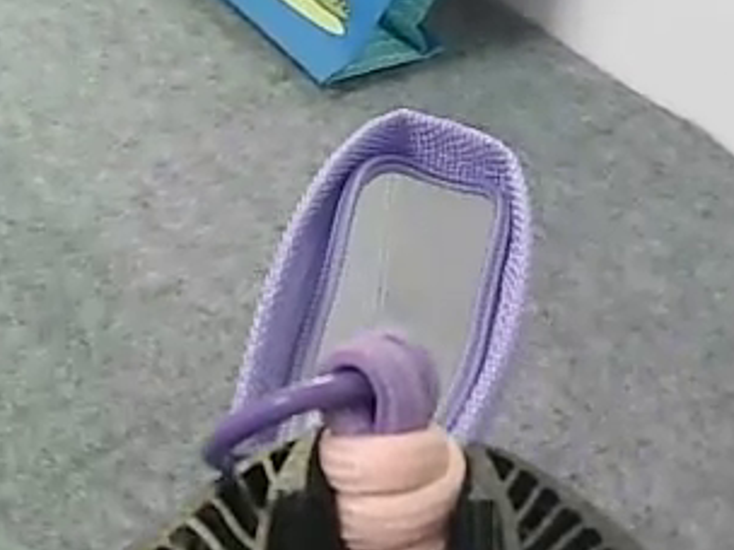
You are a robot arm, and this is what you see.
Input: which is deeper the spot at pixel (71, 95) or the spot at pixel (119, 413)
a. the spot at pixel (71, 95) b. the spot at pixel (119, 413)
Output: a. the spot at pixel (71, 95)
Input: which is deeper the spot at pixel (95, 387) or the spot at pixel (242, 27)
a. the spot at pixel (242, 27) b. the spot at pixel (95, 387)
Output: a. the spot at pixel (242, 27)
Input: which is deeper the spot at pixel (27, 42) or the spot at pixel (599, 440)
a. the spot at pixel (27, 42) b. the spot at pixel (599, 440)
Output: a. the spot at pixel (27, 42)
